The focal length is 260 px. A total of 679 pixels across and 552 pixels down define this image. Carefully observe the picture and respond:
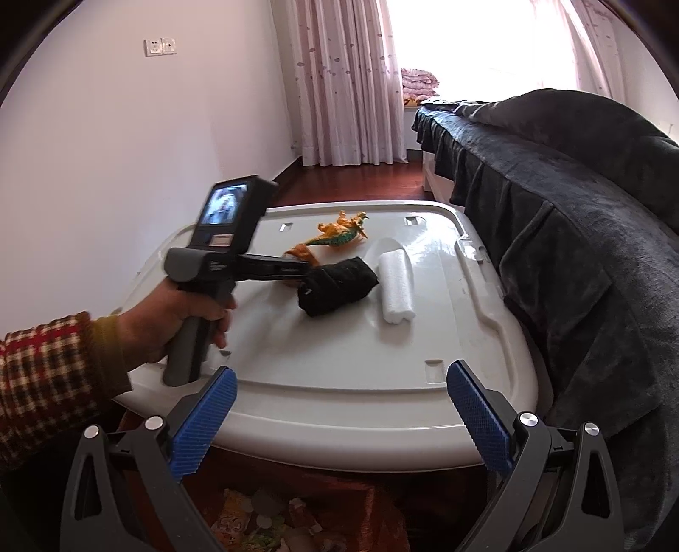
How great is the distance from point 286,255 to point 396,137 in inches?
71.00

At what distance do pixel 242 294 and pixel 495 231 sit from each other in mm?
380

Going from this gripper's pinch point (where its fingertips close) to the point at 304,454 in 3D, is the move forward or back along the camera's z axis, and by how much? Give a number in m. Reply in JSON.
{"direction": "forward", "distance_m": 0.054}

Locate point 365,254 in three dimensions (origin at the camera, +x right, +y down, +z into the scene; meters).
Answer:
(0.034, -0.059, 0.376)

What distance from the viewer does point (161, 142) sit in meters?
0.619

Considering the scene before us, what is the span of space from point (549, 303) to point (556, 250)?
2.29 inches

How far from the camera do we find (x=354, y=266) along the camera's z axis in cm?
28.8

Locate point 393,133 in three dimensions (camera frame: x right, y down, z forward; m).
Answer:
(0.378, -1.202, 1.649)

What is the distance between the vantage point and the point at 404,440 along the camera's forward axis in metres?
0.180

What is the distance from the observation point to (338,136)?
1692 mm

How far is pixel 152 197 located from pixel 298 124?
1.481 m

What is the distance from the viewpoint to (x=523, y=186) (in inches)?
9.89

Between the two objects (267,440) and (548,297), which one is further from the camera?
(548,297)

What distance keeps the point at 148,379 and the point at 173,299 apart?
0.155 meters

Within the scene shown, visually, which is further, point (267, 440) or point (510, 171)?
point (510, 171)

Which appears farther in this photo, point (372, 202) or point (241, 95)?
point (241, 95)

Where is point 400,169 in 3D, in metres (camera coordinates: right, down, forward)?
(0.423, -0.911, 1.716)

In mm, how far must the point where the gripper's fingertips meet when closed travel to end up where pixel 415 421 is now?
113

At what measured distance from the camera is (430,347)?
24.7cm

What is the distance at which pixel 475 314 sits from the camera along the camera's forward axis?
26.9 centimetres

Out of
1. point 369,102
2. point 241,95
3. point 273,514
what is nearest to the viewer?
point 273,514

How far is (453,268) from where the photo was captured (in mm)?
330

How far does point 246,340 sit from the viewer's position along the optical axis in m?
0.281

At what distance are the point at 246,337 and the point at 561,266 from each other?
352 millimetres

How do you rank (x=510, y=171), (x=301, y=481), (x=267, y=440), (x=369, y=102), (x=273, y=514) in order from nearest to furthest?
(x=267, y=440) → (x=301, y=481) → (x=510, y=171) → (x=273, y=514) → (x=369, y=102)

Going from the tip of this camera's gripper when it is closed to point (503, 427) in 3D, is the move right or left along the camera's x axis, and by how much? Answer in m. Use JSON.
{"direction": "right", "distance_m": 0.050}

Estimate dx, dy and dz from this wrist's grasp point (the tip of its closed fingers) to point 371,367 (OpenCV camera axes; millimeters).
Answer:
(26, 32, 112)
